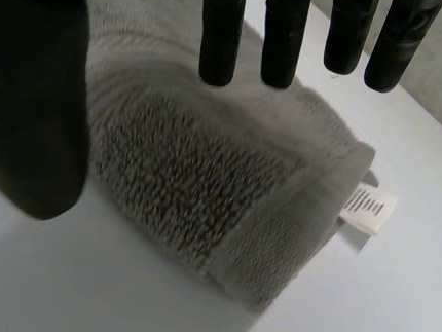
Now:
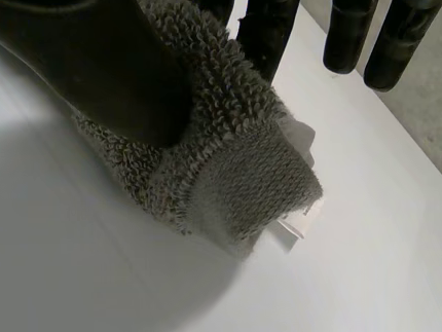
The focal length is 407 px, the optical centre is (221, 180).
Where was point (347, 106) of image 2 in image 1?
[433, 158]
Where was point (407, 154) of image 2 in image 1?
out of view
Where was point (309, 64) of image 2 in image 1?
[389, 119]
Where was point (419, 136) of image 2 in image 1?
out of view
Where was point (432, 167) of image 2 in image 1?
out of view
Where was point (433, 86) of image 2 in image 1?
out of view
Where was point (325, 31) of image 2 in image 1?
hidden
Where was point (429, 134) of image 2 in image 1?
out of view
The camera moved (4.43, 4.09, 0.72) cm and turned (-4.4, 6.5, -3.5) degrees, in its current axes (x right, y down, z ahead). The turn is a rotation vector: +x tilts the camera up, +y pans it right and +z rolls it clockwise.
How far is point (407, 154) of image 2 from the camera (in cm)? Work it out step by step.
Same point in image 1: out of view, so can't triangulate
Estimated depth ≈ 52.8 cm
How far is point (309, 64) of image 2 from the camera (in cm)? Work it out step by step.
Same point in image 1: (389, 119)
Lens distortion: small
With the camera's turn undone = (389, 119) rotated by (4.4, -6.5, 3.5) degrees = (343, 98)
Parallax in x = 343 - 309 = 34 px
Pixels from centre = 343 - 221 = 122 px
Depth = (focal length * move right - pixels from centre * move ahead) / parallax = (407 * 4.43 - 122 * 0.72) / 34 = (1803.01 - 87.84) / 34 = 1715.17 / 34 = 50.4 cm
